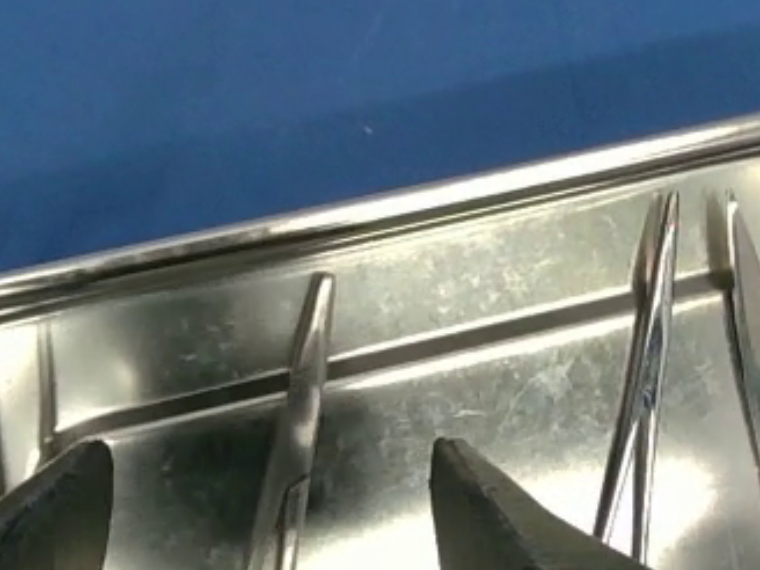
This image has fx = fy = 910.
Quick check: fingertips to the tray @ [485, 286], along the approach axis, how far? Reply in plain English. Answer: Something like 5.5 centimetres.
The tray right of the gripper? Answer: Yes
